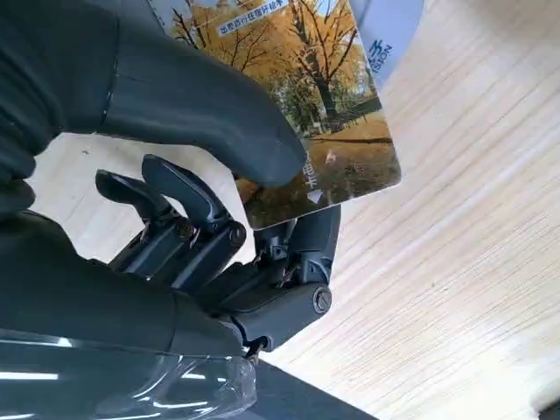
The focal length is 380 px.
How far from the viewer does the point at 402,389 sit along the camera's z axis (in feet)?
0.820

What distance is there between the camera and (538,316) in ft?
0.670

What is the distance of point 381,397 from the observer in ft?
0.842

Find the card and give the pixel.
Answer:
(311, 115)

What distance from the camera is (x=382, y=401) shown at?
0.258 meters

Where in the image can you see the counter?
(537, 220)

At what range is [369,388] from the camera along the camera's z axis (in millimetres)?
251

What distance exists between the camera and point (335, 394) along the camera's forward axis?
0.258m

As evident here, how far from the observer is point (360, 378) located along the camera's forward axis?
0.805 ft

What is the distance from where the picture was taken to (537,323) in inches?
8.15

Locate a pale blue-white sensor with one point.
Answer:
(392, 30)
